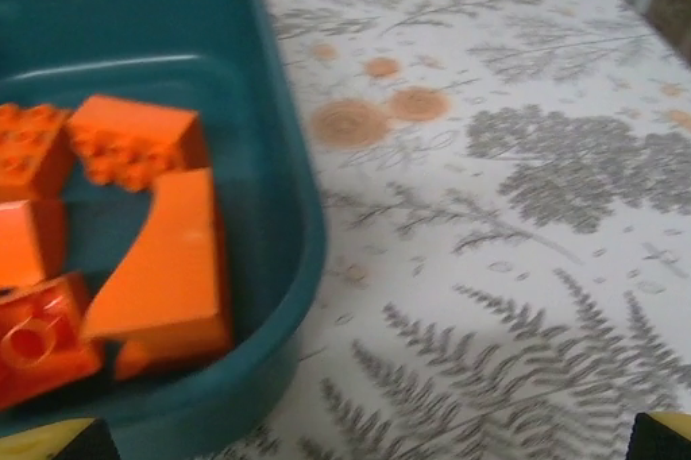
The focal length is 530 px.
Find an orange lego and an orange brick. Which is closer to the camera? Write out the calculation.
Orange lego: pixel (128, 140), depth ≈ 20.7 cm
Orange brick: pixel (0, 247), depth ≈ 18.0 cm
Compare the depths: 18.0 < 20.7
Closer to the camera: orange brick
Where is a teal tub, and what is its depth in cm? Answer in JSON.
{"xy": [141, 18], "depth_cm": 27.0}
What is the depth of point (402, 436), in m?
0.169
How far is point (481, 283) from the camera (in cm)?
20.8
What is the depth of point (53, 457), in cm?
7.5
